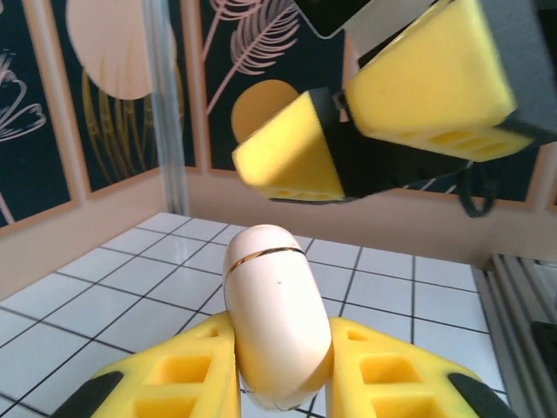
Query: Can you tell if the oval pod near [277, 321] is more than 3 centimeters away from the camera?
Result: yep
Query: is the spot at [404, 300] closer than 29 centimeters to the camera
Result: nope
Query: Find the distance between the spot at [149, 77] and the camera. A rough figure will do. Answer in a sentence.
Result: The camera is separated from the spot at [149, 77] by 77 centimeters.
Query: From the spot at [404, 300], how far is the oval pod near [277, 321]? A rough figure will do. Answer in a sentence.
Result: The oval pod near [277, 321] lies at a distance from the spot at [404, 300] of about 52 centimeters.
Query: The spot at [523, 290] — depth? A rough figure will do. Answer in a sentence.
Result: Relative to the camera, the spot at [523, 290] sits at a depth of 56 centimeters.
